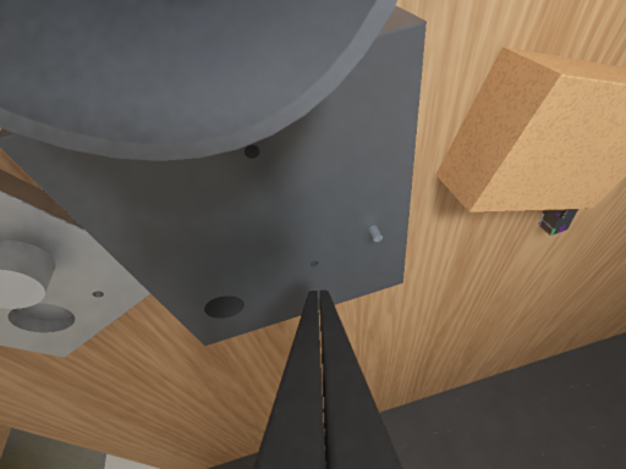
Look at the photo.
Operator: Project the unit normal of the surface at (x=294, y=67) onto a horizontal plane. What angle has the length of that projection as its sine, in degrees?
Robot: 84°
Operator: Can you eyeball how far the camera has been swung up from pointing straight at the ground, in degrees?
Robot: 48°
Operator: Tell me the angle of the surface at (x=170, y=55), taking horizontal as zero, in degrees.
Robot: 84°
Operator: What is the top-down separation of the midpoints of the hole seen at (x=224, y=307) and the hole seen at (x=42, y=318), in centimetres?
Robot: 12.6 cm
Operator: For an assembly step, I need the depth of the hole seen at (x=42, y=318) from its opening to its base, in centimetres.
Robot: 1.0 cm
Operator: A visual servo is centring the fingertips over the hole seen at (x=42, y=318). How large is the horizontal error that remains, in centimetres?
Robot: 18.3 cm
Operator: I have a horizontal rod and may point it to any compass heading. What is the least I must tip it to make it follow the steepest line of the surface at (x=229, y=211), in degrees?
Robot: 0°
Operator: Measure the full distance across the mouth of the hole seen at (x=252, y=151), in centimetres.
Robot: 0.6 cm
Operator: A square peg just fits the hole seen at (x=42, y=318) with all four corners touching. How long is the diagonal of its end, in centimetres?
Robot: 3.5 cm
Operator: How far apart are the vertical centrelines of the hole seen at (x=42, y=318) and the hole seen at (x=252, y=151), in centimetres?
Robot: 19.7 cm
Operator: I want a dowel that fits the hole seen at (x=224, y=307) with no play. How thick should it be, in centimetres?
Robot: 2.2 cm
